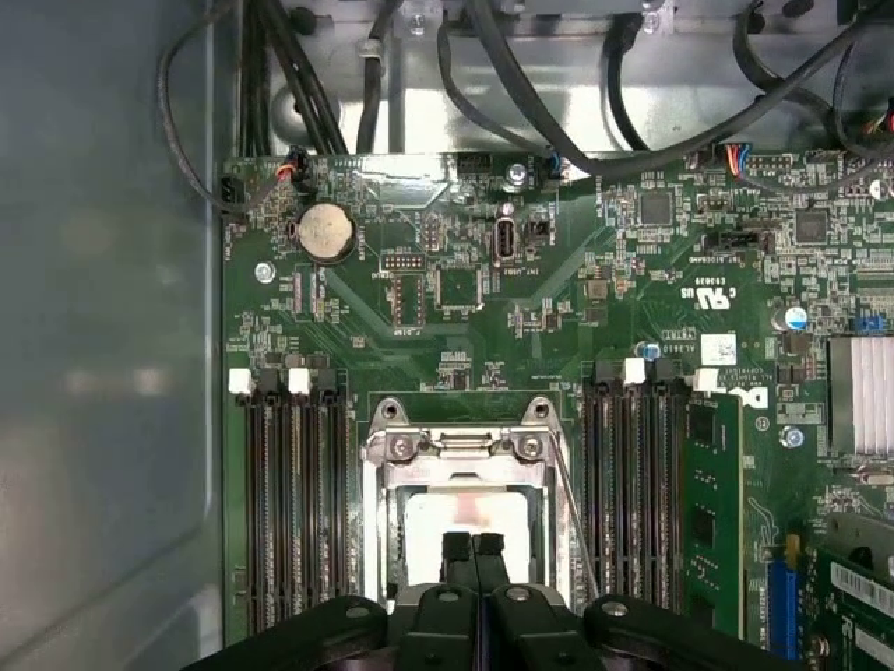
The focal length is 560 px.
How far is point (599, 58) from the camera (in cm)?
22.0
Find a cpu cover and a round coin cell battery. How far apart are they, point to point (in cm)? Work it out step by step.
Cpu cover: pixel (461, 449), depth ≈ 19.9 cm
Round coin cell battery: pixel (323, 232), depth ≈ 20.1 cm
Gap in the image plane ≈ 9.3 cm
Depth gap = 20.1 - 19.9 = 0.2 cm
Distance = sqrt(gap in the image plane^2 + depth gap^2) = sqrt(9.3^2 + 0.2^2) = 9.3 cm
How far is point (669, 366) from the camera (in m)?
0.186
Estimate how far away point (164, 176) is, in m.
0.171
